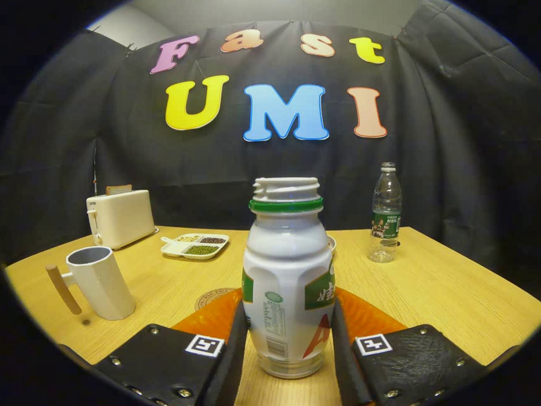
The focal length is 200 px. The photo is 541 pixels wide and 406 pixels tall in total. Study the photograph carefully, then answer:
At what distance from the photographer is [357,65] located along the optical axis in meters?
0.713

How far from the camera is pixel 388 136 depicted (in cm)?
75.4

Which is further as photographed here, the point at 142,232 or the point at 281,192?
the point at 142,232

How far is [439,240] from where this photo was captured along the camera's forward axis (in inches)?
23.61

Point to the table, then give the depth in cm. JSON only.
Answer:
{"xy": [438, 288], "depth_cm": 21.7}

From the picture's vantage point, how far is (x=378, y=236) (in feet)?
1.179

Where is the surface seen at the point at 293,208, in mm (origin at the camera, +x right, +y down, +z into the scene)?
(11, 3, 95)

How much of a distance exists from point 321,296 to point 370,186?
821 millimetres

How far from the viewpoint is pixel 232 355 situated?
2.57 inches

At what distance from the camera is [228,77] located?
792 millimetres

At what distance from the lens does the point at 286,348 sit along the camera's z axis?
0.319 feet

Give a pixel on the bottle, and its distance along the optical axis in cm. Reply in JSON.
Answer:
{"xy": [289, 281], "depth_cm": 9.2}

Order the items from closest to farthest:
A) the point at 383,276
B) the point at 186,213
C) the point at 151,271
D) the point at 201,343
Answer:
the point at 201,343 < the point at 383,276 < the point at 151,271 < the point at 186,213

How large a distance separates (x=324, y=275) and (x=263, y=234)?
4.0 cm

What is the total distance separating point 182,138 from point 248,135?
0.334 meters

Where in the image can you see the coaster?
(211, 298)

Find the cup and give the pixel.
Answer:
(99, 281)

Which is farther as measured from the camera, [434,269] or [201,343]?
[434,269]

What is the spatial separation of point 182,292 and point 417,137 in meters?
1.016

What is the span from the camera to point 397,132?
74.2cm

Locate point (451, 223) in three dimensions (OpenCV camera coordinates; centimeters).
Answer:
(67.1, 8.5, 54.3)
